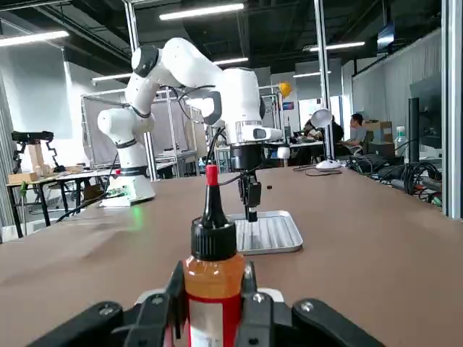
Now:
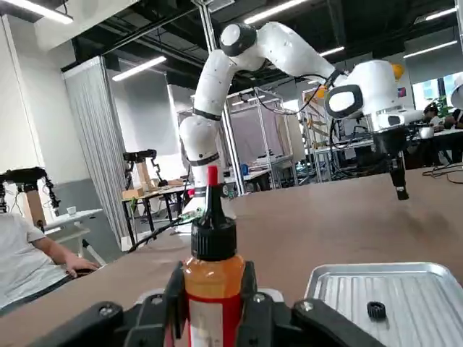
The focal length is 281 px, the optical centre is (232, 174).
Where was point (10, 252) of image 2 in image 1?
out of view
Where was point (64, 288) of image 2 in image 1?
[6, 247]
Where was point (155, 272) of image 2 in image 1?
[95, 230]
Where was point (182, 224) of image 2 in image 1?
[109, 199]
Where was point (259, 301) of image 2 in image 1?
on the gripper
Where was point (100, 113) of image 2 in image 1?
out of view
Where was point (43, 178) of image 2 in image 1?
out of view
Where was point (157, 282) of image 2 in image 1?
[101, 235]
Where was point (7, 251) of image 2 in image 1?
out of view
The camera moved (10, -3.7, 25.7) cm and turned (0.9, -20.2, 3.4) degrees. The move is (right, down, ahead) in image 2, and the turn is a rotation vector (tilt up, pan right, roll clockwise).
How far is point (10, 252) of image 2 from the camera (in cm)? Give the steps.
In image 1: out of view, so can't triangulate
Estimated depth ≈ 137.8 cm
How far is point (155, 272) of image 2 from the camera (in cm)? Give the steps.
In image 1: (95, 230)
Lens distortion: small
Corrected for the turn = (95, 230) rotated by (-0.9, 20.2, -3.4) degrees = (206, 234)
Shift in x = 206 - 155 = 51 px
Pixels from centre = 206 - 232 = -26 px
Depth = (focal length × move right - pixels from centre × move ahead) / shift = (281 × 10 - (-26) × 25.7) / 51 = (2810 - (-668.2)) / 51 = 3478.2 / 51 = 68.2 cm
